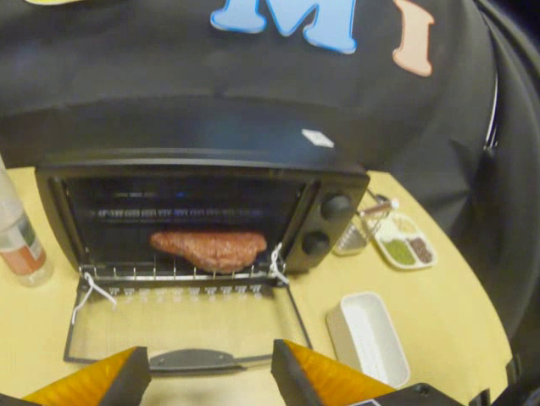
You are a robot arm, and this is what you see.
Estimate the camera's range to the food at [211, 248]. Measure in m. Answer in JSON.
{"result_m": 0.284}
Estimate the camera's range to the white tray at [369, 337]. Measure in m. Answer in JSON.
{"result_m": 0.321}
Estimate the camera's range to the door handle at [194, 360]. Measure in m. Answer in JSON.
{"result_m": 0.225}
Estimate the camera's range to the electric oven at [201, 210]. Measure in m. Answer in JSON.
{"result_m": 0.268}
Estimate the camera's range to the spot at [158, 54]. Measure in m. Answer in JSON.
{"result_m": 0.420}
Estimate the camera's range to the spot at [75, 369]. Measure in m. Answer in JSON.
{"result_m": 0.181}
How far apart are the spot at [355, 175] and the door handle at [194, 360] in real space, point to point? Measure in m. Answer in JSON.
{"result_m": 0.277}
